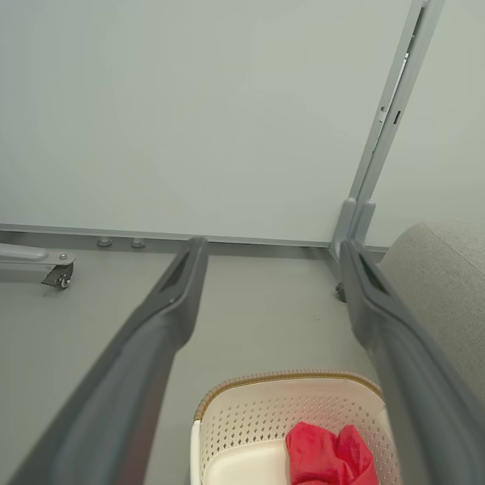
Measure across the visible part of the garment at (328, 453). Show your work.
Physical size ≈ 12.2 cm
Endpoints: (288, 453), (370, 453)
Size in the image = 370 - 288 = 82 px
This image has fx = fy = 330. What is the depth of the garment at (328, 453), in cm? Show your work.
Depth = focal length * physical size / size in the image = 330 * 12.2 / 82 = 49.1 cm
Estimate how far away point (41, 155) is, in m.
0.741
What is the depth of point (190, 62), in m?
0.710
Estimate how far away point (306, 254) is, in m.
1.099
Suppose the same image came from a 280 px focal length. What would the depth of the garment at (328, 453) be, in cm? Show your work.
Depth = focal length * physical size / size in the image = 280 * 12.2 / 82 = 41.7 cm
